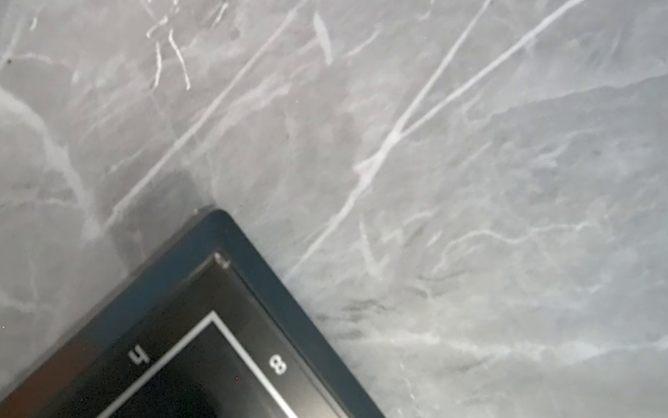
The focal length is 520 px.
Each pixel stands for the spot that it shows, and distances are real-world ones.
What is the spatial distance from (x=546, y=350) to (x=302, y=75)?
8.8cm

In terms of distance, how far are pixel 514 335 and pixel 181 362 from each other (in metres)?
0.085

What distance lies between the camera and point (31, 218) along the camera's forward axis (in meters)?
0.103

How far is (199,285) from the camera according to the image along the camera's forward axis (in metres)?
0.100

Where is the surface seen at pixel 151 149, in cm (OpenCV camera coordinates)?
(-4.2, -1.3, 11.2)

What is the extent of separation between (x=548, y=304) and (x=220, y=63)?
98mm

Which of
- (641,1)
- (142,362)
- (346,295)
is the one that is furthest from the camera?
(641,1)

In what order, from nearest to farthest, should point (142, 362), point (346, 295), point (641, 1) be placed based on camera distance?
point (142, 362) < point (346, 295) < point (641, 1)

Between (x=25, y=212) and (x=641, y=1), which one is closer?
(x=25, y=212)

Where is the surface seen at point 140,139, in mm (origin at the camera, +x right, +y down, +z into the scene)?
(-44, -15, 111)

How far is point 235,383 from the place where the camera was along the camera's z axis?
0.103m

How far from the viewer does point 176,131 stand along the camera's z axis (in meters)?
0.114

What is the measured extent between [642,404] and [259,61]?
12.6 cm

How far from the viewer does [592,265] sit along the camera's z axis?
5.93 inches

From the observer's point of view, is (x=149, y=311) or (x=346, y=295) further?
(x=346, y=295)

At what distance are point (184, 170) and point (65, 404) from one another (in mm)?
52

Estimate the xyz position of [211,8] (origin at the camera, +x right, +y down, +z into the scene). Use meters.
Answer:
(-0.029, -0.043, 0.116)

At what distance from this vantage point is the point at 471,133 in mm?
139

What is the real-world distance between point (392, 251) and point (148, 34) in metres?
0.075

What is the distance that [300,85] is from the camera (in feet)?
0.407

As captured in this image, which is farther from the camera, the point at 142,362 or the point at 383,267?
the point at 383,267

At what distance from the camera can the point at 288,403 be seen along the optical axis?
107 mm

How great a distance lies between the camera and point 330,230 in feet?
0.417
